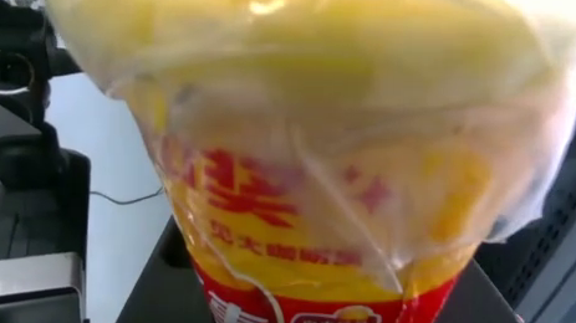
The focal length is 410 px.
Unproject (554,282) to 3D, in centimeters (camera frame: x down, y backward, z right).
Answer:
(12.7, -43.8, 27.7)

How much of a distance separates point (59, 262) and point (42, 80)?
201 millimetres

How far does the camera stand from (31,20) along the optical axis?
39.1cm

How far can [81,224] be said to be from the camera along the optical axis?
0.486 metres

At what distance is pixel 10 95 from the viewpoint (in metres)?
0.399

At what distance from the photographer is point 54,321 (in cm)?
39.3

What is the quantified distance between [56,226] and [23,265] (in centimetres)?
6.1

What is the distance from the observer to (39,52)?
395 millimetres

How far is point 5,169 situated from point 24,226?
0.242ft

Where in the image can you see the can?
[300, 185]

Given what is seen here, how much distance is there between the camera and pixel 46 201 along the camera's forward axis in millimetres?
490

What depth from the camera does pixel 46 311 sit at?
39.5 centimetres

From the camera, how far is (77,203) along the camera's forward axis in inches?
20.03

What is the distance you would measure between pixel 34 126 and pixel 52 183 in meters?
0.096

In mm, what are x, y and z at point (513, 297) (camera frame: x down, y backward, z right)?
(148, -455, 244)
